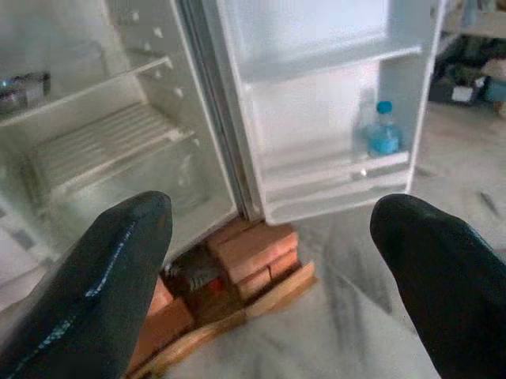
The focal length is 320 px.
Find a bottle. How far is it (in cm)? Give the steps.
Location: (383, 132)
Opposite edges: (385, 101), (385, 155)
Span in the image = 155 - 101 = 54 px
Real span ≈ 11.1 cm
Depth = focal length · real span / span in the image = 320 · 11.1 / 54 = 65.8 cm
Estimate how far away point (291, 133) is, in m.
0.705
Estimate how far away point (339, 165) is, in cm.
70.7
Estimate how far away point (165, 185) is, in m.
0.817
